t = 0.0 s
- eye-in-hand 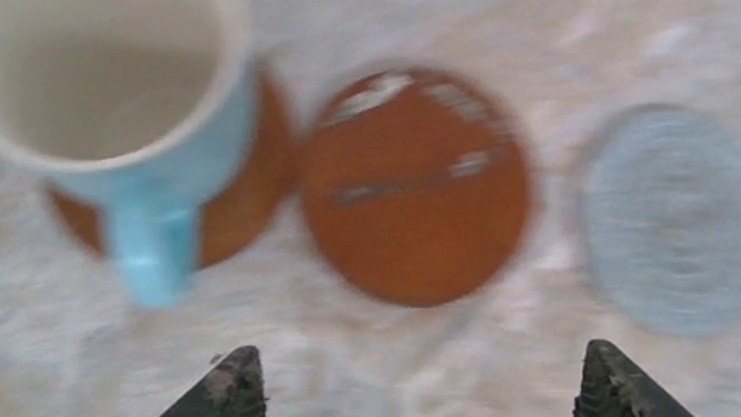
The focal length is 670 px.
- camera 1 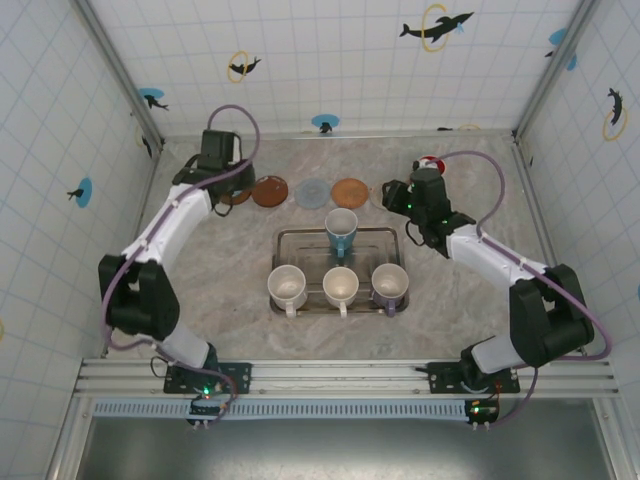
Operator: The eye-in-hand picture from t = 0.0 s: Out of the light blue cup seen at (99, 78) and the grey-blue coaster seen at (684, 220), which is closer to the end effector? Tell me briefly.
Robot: The light blue cup is closer.
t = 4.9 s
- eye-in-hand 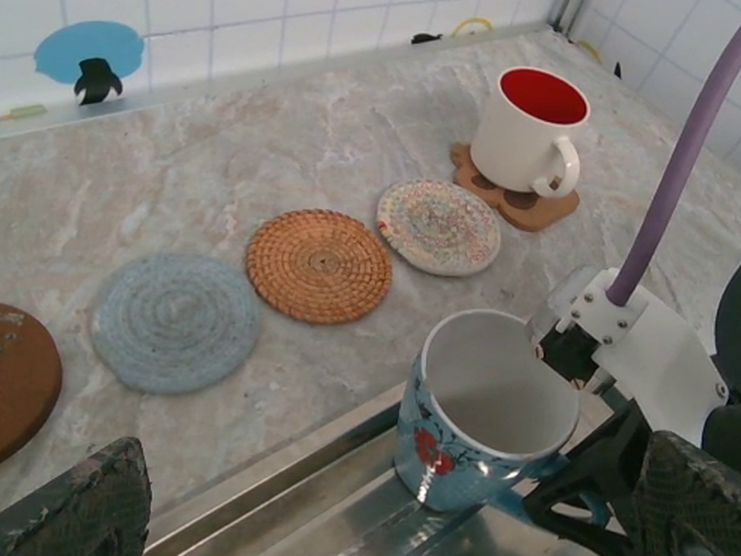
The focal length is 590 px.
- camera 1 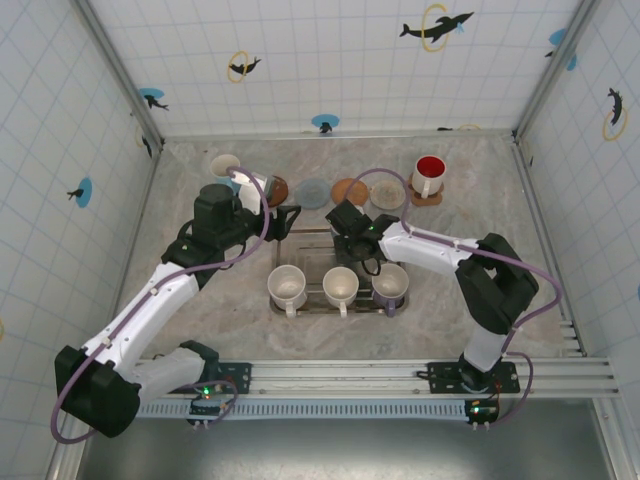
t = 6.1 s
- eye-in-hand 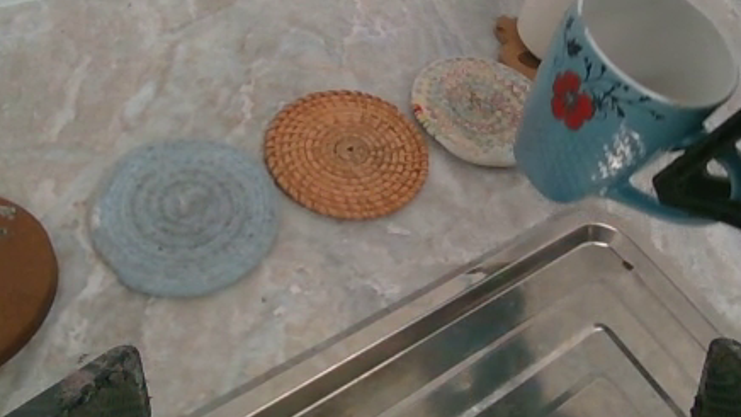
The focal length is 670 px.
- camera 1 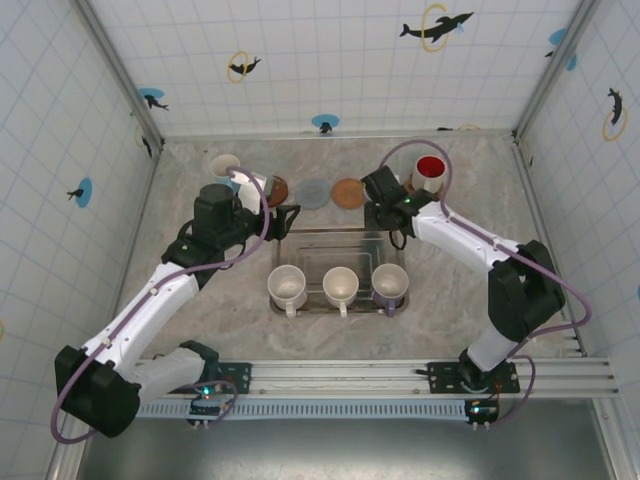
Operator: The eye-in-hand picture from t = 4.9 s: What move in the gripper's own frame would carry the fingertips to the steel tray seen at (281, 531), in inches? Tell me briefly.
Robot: Head 2.3 inches to the left, 7.9 inches down and 5.7 inches forward.
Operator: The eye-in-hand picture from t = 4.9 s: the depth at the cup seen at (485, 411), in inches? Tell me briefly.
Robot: I'd estimate 13.9 inches.
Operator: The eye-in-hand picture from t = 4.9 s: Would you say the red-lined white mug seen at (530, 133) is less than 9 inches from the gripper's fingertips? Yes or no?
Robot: No
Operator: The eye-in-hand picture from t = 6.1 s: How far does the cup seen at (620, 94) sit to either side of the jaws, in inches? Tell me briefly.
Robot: 3.3 inches to the right.
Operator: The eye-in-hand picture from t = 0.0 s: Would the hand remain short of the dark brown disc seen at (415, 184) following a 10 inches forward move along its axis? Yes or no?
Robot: No
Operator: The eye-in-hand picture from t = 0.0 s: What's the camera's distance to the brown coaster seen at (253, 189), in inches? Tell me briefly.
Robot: Around 11.3 inches.
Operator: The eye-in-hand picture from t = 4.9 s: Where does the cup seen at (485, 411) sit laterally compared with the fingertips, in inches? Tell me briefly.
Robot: My estimate is 2.3 inches to the right.
